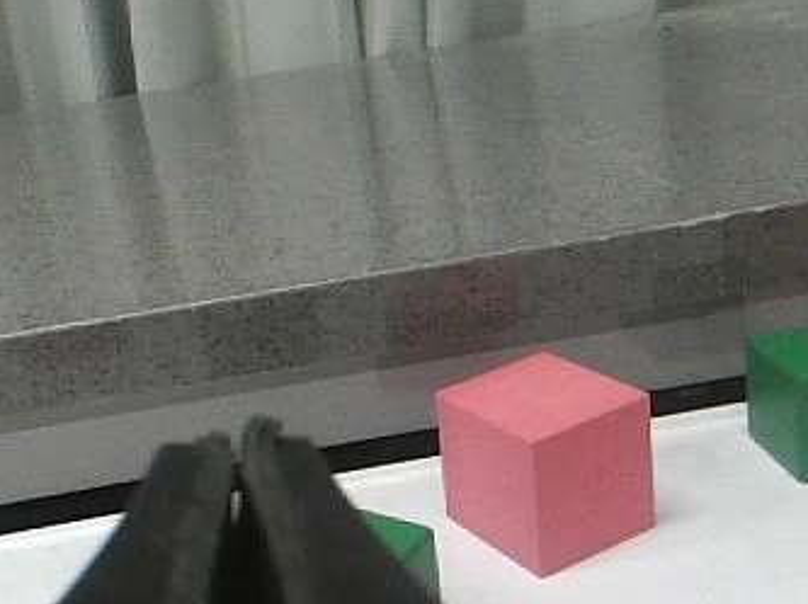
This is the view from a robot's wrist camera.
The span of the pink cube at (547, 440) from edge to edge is 8.2 cm.
